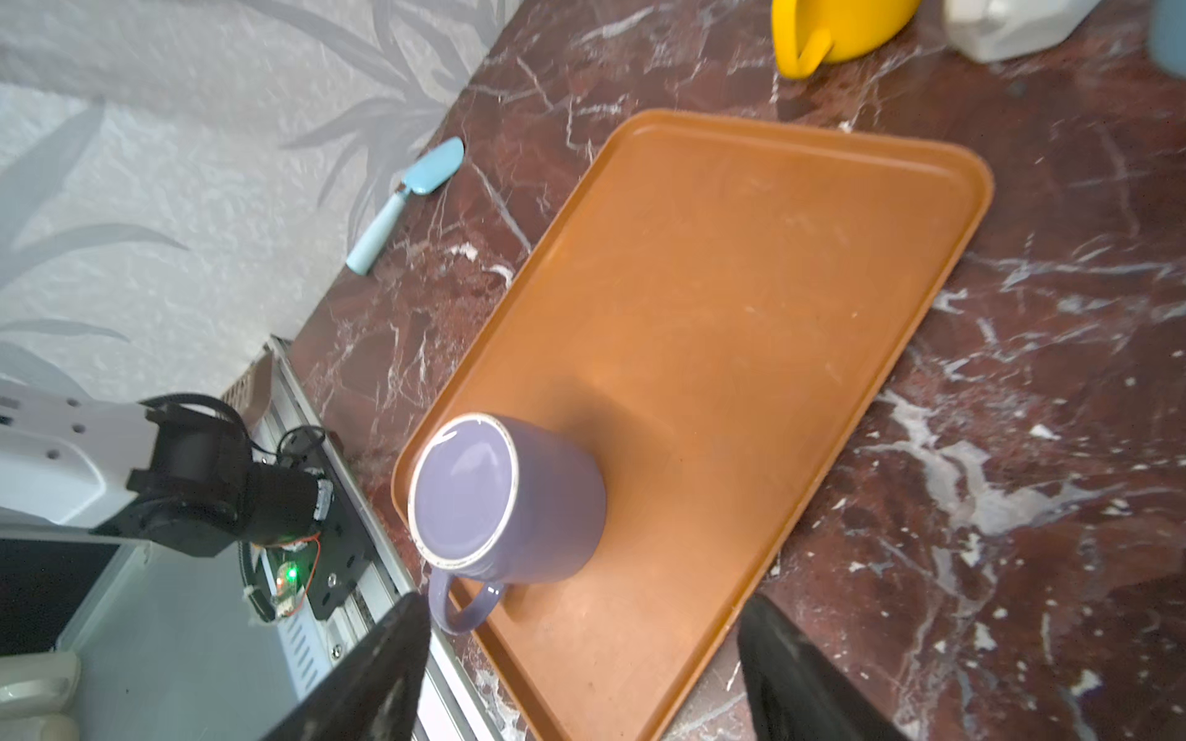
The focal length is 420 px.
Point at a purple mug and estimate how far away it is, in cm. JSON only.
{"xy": [508, 489], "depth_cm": 20.0}
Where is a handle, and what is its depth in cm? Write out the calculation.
Position in the image: (368, 245)
Opposite edges: (354, 271), (400, 191)
Span in pixels = sqrt((400 - 354)**2 + (271 - 191)**2) = 92 px
Real span ~ 11.0 cm
Depth = focal length * real span / span in pixels = 420 * 11.0 / 92 = 50.2 cm
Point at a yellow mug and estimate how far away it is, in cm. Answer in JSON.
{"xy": [821, 29], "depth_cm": 27.4}
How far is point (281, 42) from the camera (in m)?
0.489
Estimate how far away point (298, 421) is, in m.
0.483
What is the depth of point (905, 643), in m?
0.181
